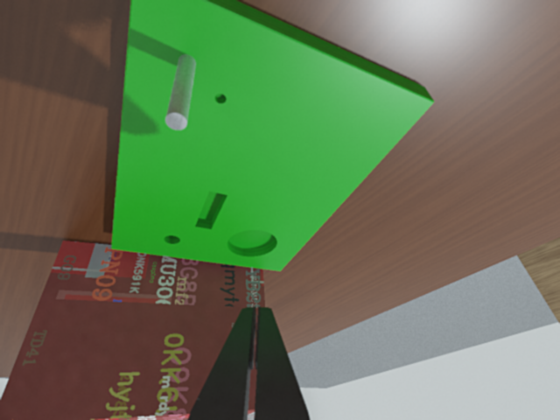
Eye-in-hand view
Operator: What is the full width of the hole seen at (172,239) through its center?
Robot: 1 cm.
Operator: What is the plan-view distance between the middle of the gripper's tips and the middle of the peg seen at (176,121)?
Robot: 6 cm.
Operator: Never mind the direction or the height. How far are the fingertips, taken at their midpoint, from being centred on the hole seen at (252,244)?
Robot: 8 cm.
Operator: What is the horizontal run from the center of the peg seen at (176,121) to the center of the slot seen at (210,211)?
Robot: 10 cm.
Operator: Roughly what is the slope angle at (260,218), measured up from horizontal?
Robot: 0°.
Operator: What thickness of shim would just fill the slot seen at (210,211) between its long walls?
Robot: 1 cm.
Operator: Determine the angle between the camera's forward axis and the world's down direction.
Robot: 52°.
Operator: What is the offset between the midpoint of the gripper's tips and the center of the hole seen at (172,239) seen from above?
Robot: 9 cm.
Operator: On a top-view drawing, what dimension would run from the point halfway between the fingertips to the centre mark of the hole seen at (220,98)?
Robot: 4 cm.
